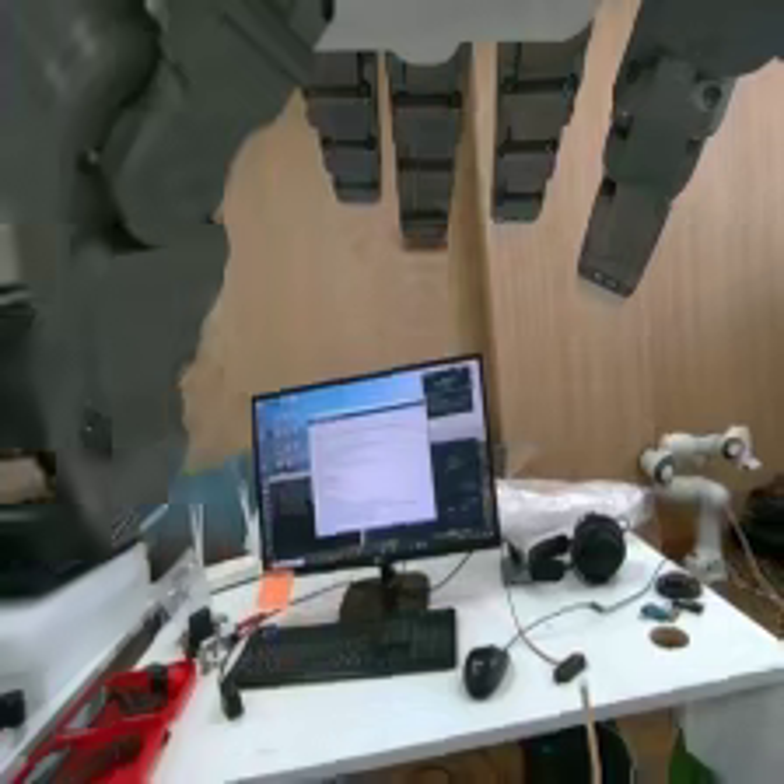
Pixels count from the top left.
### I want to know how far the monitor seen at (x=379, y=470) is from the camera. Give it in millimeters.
1085 millimeters.

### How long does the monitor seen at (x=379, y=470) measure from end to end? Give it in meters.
0.529 meters.

